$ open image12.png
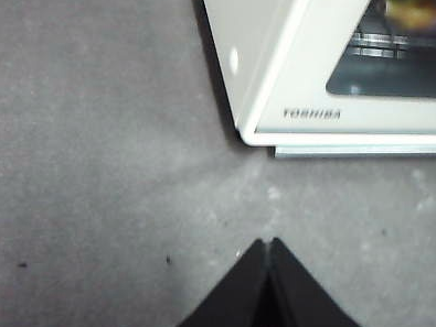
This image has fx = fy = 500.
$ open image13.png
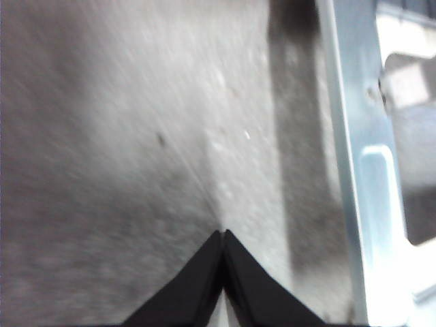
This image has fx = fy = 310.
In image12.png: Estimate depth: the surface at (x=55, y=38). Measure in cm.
38 cm
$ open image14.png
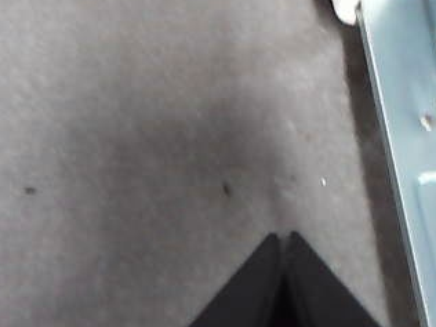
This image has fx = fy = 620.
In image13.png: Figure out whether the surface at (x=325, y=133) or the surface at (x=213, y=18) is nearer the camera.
the surface at (x=213, y=18)
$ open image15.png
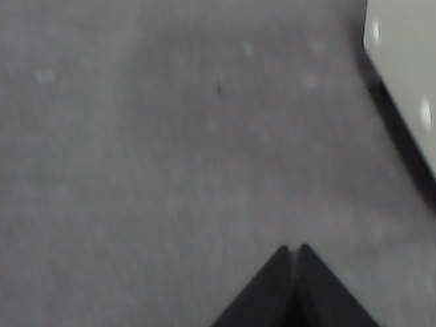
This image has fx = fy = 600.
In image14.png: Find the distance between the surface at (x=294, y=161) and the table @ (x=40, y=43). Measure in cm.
12 cm
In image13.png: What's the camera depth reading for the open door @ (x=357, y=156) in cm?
11 cm
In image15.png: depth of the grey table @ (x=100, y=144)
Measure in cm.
43 cm
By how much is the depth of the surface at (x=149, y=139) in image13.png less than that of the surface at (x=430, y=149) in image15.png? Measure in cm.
22 cm
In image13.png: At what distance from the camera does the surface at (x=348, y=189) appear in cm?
11 cm
